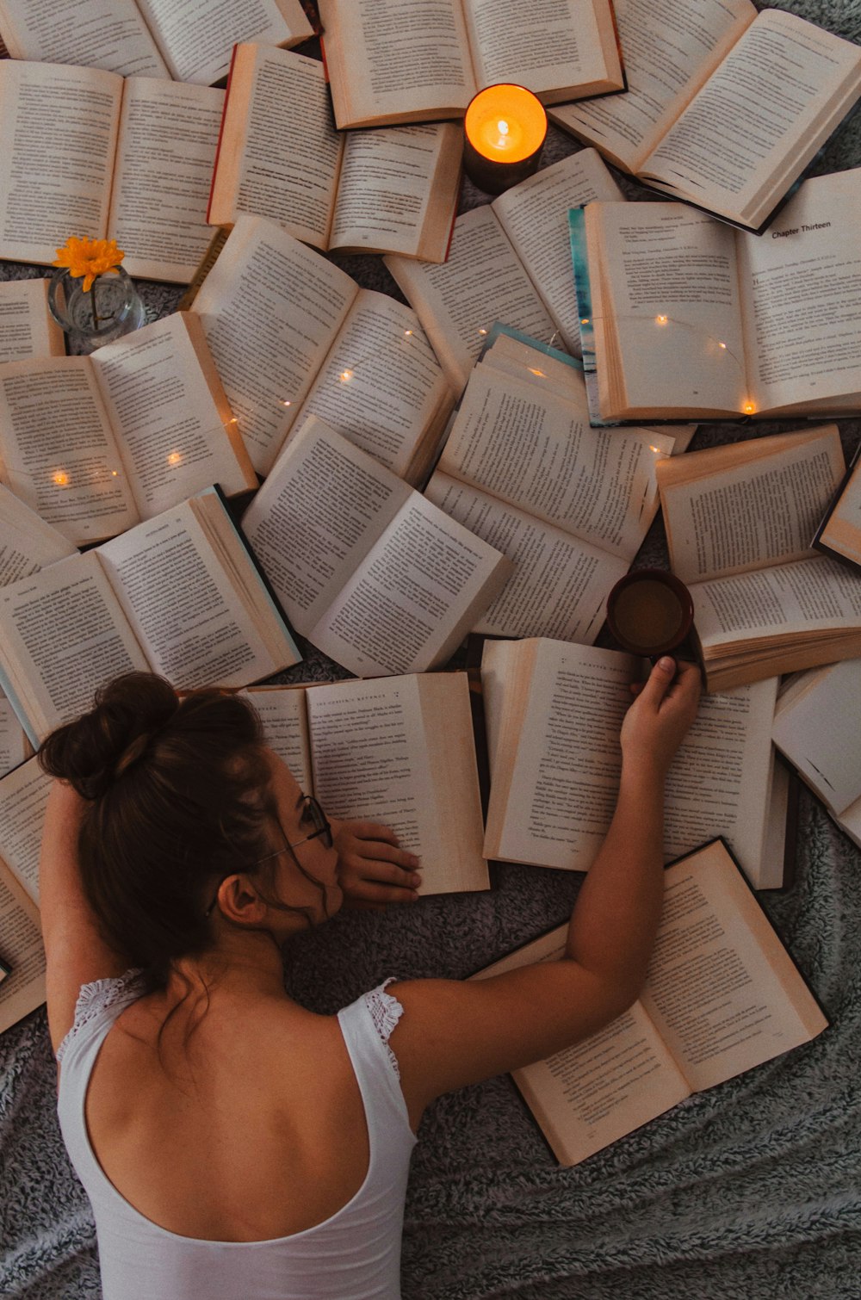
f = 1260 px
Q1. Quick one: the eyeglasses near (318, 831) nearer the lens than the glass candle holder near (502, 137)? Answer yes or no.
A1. yes

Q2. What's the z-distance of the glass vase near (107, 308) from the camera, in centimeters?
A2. 110.3 cm

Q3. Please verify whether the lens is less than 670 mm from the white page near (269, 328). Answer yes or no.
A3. no

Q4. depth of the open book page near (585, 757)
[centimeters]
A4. 104.5 cm

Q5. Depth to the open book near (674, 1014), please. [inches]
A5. 40.6 in

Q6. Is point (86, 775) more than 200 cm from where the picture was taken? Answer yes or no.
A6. no

